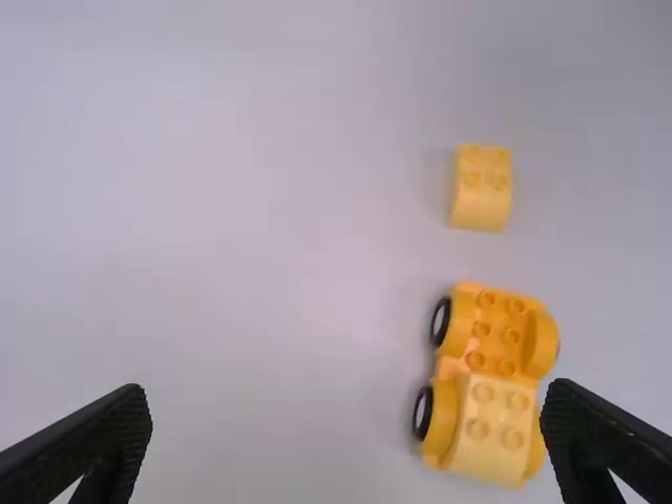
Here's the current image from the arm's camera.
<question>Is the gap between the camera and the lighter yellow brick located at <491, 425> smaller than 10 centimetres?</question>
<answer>No.</answer>
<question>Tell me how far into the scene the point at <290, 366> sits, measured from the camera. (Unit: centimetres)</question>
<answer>It's roughly 22.6 centimetres from the lens.</answer>
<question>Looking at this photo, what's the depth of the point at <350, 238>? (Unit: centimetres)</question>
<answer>24.8 centimetres from the camera.</answer>
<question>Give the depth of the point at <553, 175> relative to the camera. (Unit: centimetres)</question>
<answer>26.4 centimetres.</answer>
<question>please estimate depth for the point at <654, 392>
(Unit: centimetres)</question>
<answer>It's roughly 22.9 centimetres from the lens.</answer>
